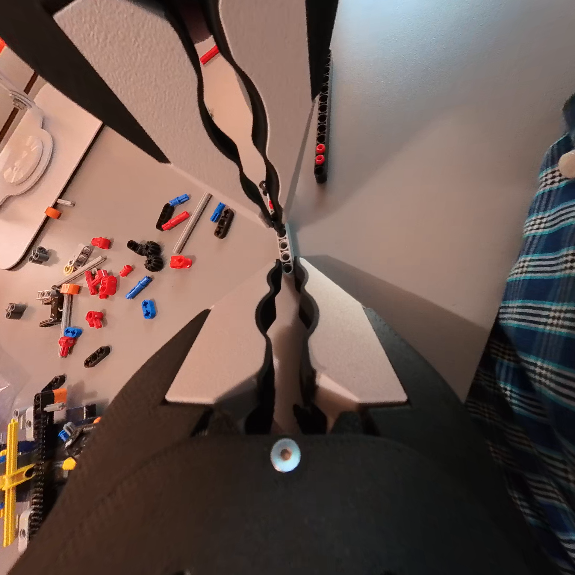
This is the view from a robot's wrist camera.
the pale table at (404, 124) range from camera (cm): 15.1
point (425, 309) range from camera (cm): 12.6
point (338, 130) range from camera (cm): 16.6
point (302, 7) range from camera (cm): 6.8
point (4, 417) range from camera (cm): 20.9
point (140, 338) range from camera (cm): 18.1
